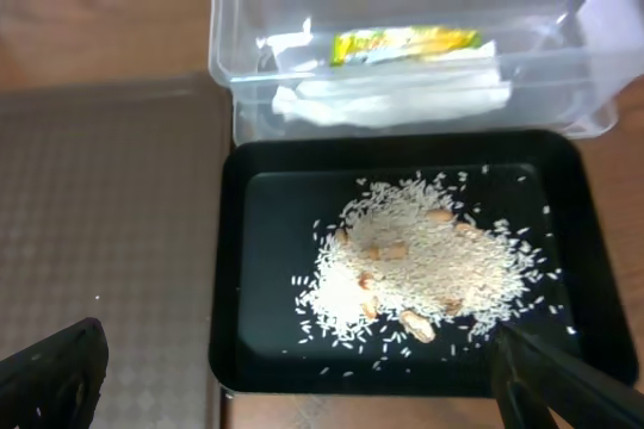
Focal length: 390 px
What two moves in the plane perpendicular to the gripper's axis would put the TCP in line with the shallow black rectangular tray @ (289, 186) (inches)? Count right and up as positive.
(-0.2, -1.9)
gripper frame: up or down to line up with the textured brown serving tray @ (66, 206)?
down
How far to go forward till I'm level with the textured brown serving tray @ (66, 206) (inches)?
9.9
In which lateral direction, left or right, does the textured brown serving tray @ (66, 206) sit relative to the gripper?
left
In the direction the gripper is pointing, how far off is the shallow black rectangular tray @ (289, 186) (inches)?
9.7
